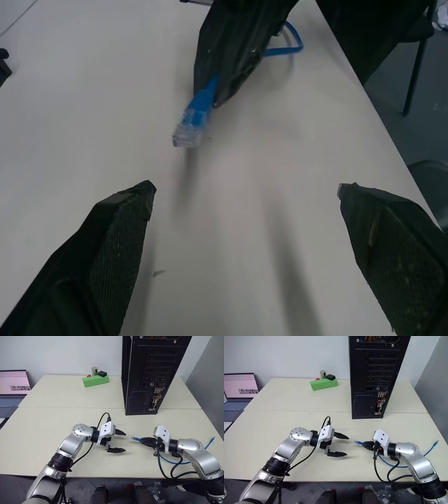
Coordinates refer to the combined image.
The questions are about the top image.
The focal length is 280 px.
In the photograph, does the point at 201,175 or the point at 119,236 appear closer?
the point at 119,236

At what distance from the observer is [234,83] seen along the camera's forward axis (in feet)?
0.479

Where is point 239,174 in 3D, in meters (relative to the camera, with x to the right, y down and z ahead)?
(0.010, 0.004, 0.185)

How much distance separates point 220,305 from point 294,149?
4.47 inches

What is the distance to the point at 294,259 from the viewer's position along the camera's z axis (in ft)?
0.487

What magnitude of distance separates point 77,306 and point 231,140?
0.523ft

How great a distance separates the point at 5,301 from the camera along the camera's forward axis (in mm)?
140

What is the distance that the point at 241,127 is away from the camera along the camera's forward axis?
21.1 centimetres

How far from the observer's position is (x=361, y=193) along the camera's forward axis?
85 millimetres

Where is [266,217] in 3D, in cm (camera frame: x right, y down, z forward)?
(2.5, 2.9, 16.4)

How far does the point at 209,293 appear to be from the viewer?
13.9 cm

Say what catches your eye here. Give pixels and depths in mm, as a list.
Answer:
- plug (190,127): 130 mm

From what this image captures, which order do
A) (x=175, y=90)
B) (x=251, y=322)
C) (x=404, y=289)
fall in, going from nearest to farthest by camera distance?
(x=404, y=289)
(x=251, y=322)
(x=175, y=90)

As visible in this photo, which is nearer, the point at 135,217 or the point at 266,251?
the point at 135,217

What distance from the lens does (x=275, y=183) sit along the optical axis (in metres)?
0.179

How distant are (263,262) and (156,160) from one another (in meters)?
0.099

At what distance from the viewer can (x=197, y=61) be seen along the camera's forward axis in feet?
0.482
